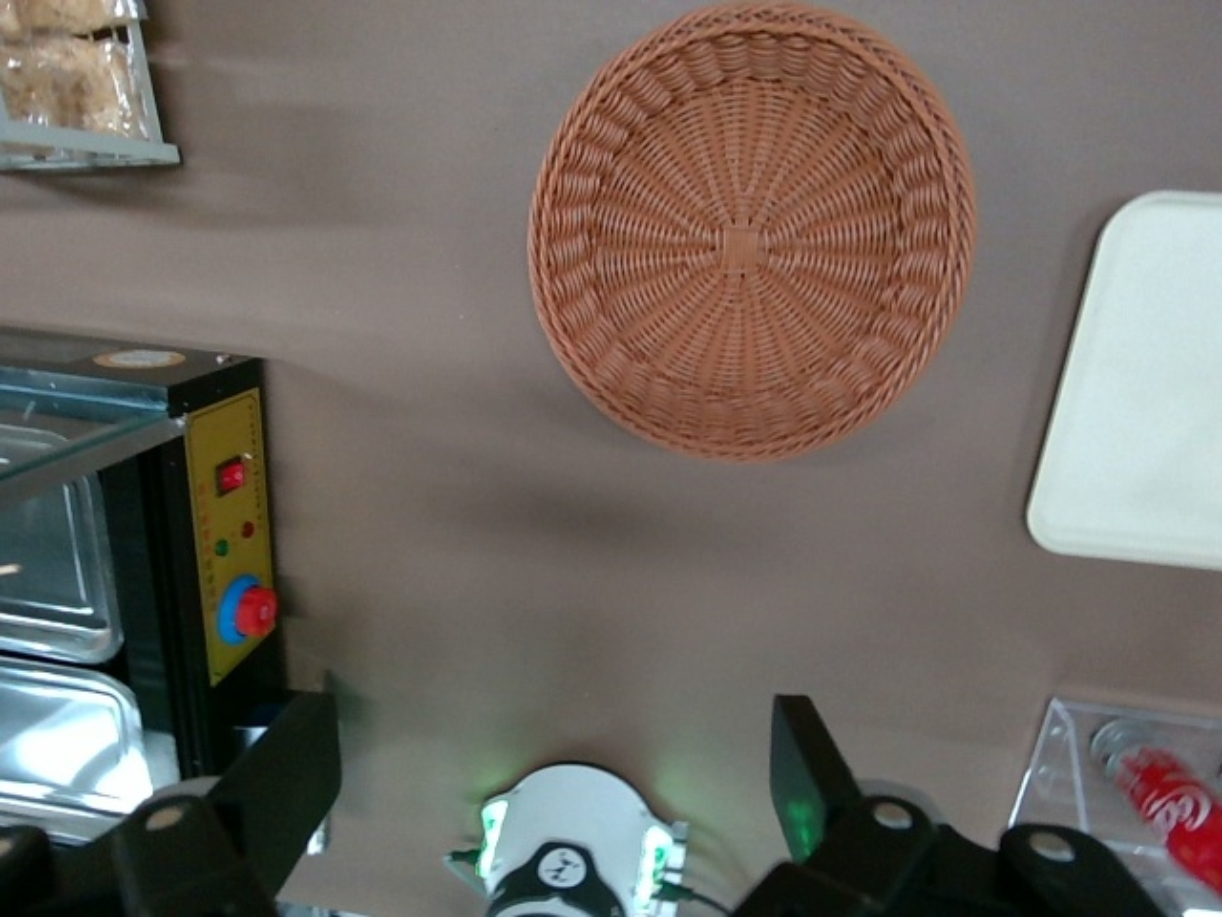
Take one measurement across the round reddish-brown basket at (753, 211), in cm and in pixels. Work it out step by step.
Physical span ≈ 28.9 cm
Opposite edges: (529, 232), (974, 232)
Span in the image = 974 − 529 = 445 px
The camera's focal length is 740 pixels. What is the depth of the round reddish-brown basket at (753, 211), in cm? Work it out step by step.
Distance = focal length × physical span / span in the image = 740 × 28.9 / 445 = 48.1 cm
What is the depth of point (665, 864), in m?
0.717
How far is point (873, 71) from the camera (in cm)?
45.1
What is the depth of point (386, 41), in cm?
53.0
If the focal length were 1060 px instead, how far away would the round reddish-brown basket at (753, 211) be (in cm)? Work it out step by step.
Distance = focal length × physical span / span in the image = 1060 × 28.9 / 445 = 68.8 cm
